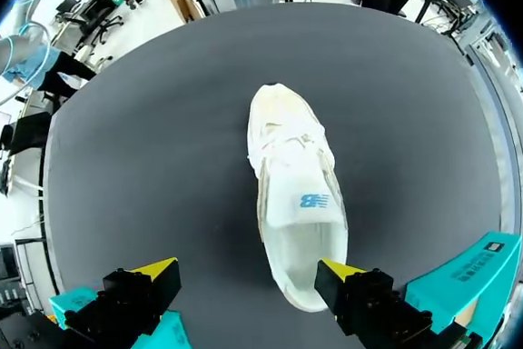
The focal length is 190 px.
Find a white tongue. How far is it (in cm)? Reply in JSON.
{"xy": [300, 198], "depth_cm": 14.4}
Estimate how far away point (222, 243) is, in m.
0.283
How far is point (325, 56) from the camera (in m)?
0.275
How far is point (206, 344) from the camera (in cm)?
27.6
